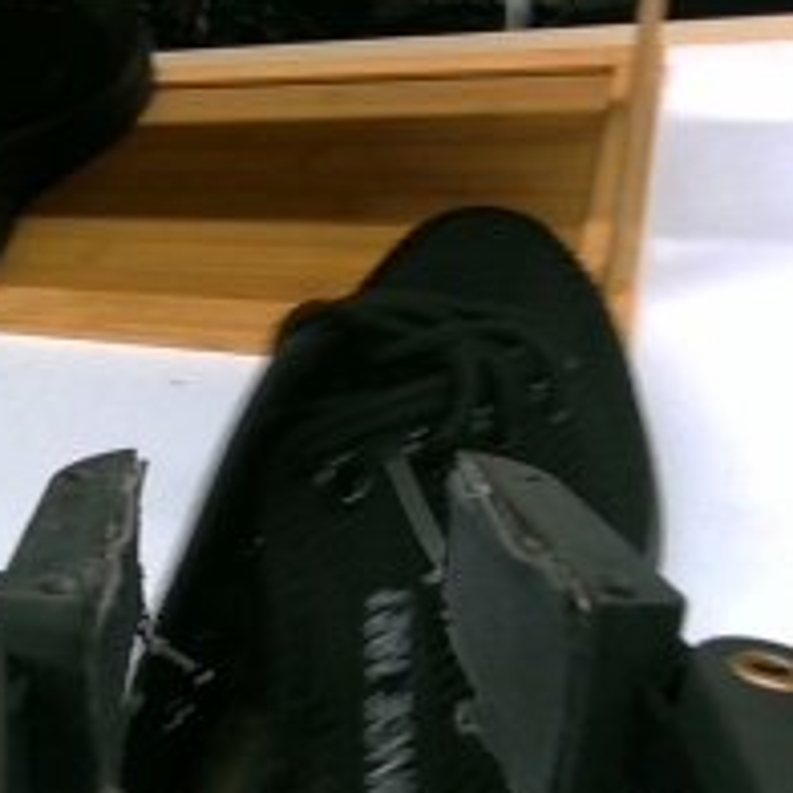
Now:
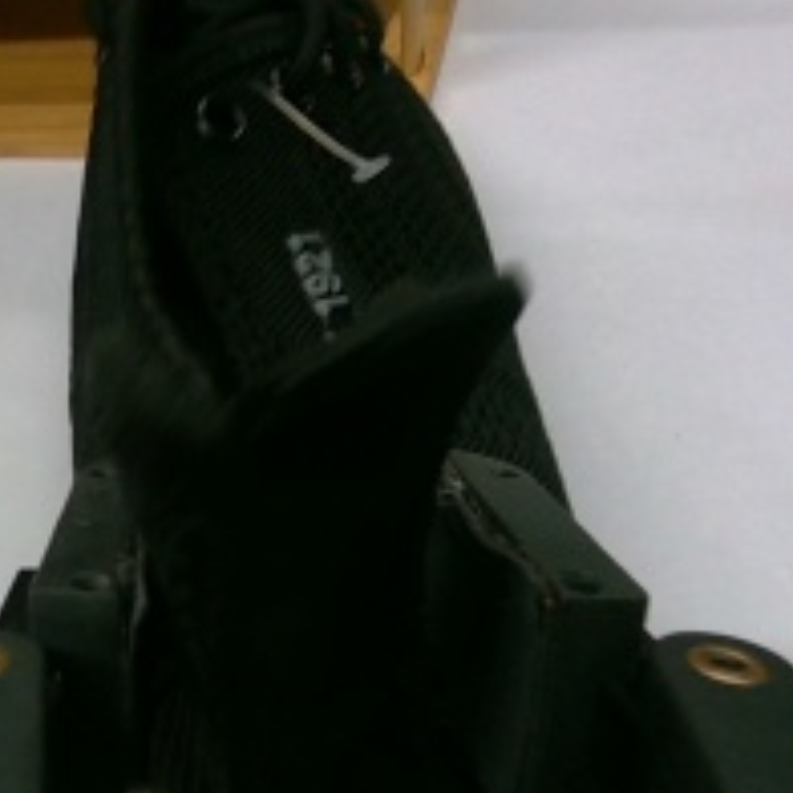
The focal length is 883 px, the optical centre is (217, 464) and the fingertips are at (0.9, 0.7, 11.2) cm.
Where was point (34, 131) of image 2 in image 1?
[234, 329]
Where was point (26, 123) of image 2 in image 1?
[226, 320]
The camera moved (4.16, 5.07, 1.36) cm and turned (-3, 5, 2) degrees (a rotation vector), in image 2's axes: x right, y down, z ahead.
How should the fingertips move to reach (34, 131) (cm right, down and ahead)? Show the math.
Match in image 1: (234, 329)
Lens distortion: small
With the camera's turn undone = (234, 329) rotated by (3, -5, -2) degrees = (151, 282)
Shift in y = 282 − 131 = 151 px
Pixels from centre = 282 − 464 = -182 px
Depth = (focal length × move down − pixels from centre × move ahead) ÷ shift = (883 × 5.07 − (-182) × 1.36) ÷ 151 = (4476.81 − (-247.52)) ÷ 151 = 4724.33 ÷ 151 = 31.3 cm
Right of the camera = (x − centre x) × depth ÷ focal length = (34 − 217) × 31.3 ÷ 883 = -6.5 cm
Down from the camera = (y − centre y) × depth ÷ focal length = (131 − 464) × 31.3 ÷ 883 = -11.8 cm
From the fingertips = (right, down, depth) − fingertips = (-6.5, -11.8, 31.3) − (0.9, 0.7, 11.2) = (-7.4, -12.5, 20.1) cm
Would closing now pinch that exact spot? no
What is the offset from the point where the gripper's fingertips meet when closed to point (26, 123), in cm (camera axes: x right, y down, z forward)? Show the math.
Match in image 1: (226, 320)
Lens distortion: small
With the camera's turn undone = (226, 320) rotated by (3, -5, -2) degrees = (143, 273)
Shift in y = 273 − 123 = 150 px
Pixels from centre = 273 − 464 = -191 px
Depth = (focal length × move down − pixels from centre × move ahead) ÷ shift = (883 × 5.07 − (-191) × 1.36) ÷ 150 = (4476.81 − (-259.76)) ÷ 150 = 4736.57 ÷ 150 = 31.6 cm
Right of the camera = (x − centre x) × depth ÷ focal length = (26 − 217) × 31.6 ÷ 883 = -6.8 cm
Down from the camera = (y − centre y) × depth ÷ focal length = (123 − 464) × 31.6 ÷ 883 = -12.2 cm
From the fingertips = (right, down, depth) − fingertips = (-6.8, -12.2, 31.6) − (0.9, 0.7, 11.2) = (-7.7, -12.9, 20.4) cm
Would closing now pinch that exact spot? no
